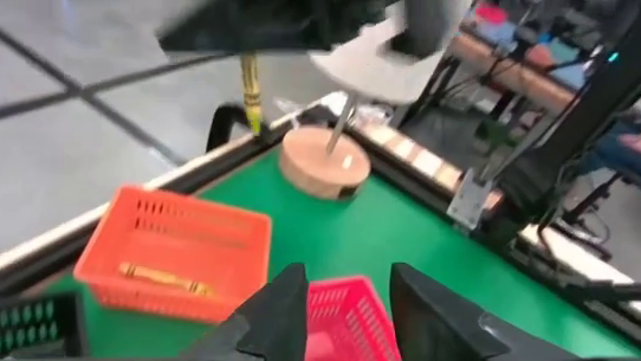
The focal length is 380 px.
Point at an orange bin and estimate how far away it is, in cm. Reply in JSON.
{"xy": [174, 252], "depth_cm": 40.5}
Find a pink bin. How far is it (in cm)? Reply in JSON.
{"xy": [340, 355], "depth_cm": 39.8}
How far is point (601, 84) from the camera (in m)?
0.44
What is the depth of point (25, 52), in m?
1.78
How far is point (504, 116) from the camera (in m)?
2.55
